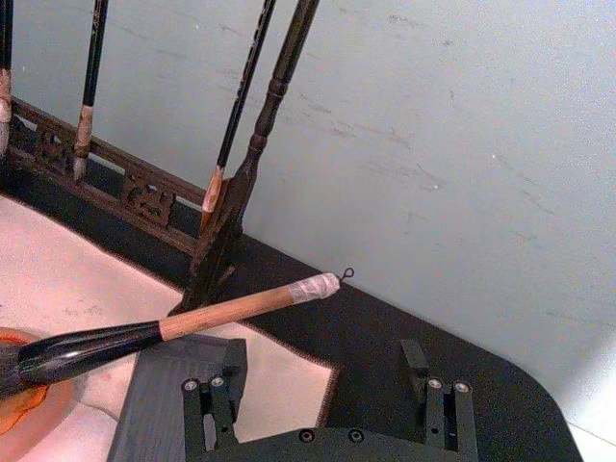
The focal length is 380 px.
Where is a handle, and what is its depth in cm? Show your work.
Pixel: (320, 286)
Edge pixels: (159, 330), (338, 281)
Apparent size = √((338 - 159)² + (330 - 281)²) = 186 px
Actual size ≈ 11.3 cm
Depth = focal length × actual size / apparent size = 380 × 11.3 / 186 = 23.1 cm
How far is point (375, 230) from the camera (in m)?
0.446
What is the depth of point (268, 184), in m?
0.462
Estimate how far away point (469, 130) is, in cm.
38.2
